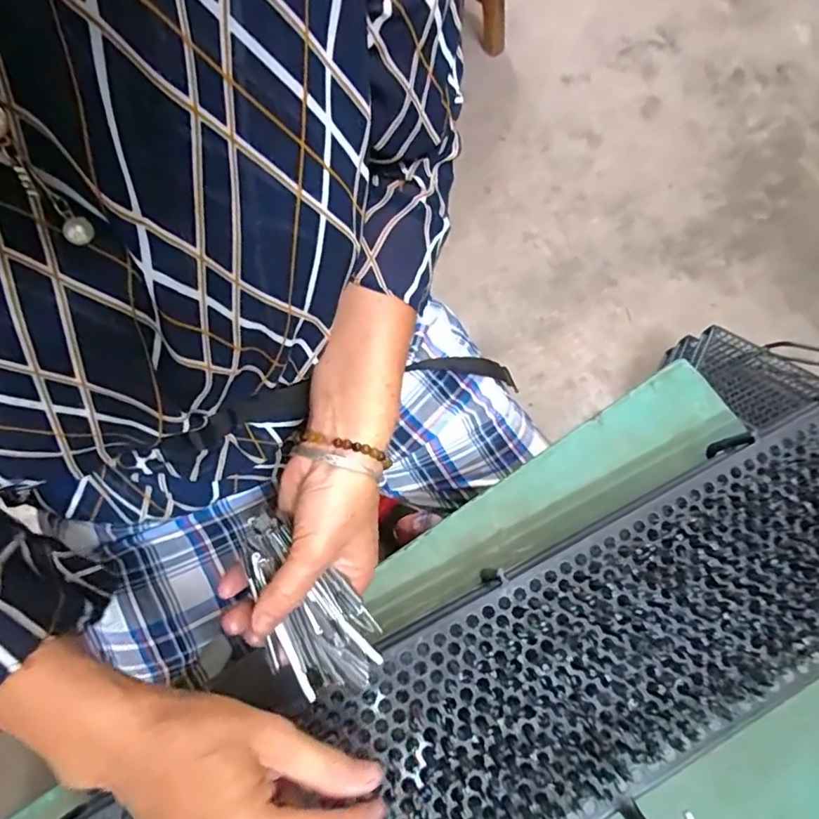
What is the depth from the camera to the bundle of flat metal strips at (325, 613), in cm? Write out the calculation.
Opposite edges: (264, 510), (315, 702)
True span across the line of sight ≈ 11.8 cm
Span in the image = √((315 − 264)² + (702 − 510)²) = 199 px
Focal length ≈ 550 px
Distance = focal length × true span / span in the image = 550 × 11.8 / 199 = 32.6 cm
